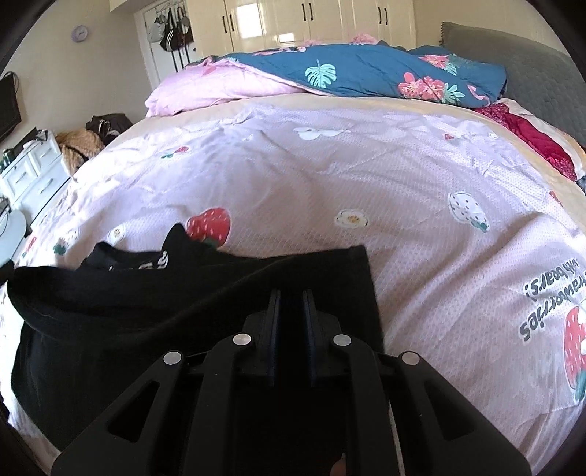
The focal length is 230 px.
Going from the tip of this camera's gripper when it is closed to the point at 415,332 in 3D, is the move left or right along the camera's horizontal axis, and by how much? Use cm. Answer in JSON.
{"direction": "right", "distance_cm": 8.5}

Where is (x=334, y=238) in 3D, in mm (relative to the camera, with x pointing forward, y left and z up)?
(199, -39, 2)

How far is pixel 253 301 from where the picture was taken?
0.15 meters

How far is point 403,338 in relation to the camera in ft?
0.42

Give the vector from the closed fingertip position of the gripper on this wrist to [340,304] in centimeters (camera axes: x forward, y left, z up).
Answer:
(0.8, -3.0, -0.4)

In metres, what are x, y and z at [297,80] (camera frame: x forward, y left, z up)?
(0.666, -0.022, 0.581)

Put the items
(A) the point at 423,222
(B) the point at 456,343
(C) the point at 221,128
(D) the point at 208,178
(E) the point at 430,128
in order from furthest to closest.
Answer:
(C) the point at 221,128 > (E) the point at 430,128 > (D) the point at 208,178 > (A) the point at 423,222 > (B) the point at 456,343

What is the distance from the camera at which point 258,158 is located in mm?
318

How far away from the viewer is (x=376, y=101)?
566mm

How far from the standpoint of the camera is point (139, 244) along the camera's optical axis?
0.22m

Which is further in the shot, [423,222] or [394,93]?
[394,93]

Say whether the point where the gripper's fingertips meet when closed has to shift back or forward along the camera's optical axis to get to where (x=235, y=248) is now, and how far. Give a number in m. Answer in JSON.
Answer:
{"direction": "forward", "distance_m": 0.073}

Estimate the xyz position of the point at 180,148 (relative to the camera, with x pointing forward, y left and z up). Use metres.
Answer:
(0.395, 0.230, 0.190)

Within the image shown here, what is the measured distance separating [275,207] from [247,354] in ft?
0.60

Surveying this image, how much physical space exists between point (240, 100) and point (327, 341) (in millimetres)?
952

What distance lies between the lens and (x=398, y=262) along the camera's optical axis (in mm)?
167

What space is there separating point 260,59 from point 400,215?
0.91 m

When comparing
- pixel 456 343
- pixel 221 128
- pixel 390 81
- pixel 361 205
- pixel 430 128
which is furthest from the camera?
pixel 390 81

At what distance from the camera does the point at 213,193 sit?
270 mm

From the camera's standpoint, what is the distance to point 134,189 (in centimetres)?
31.5

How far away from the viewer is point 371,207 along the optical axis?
0.22 m

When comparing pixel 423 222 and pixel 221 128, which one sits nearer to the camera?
pixel 423 222

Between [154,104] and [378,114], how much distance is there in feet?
3.42

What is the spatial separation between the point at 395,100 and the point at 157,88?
1.10 m

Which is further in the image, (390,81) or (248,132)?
(390,81)

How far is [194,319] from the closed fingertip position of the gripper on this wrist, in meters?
0.07

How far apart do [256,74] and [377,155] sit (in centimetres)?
75.0
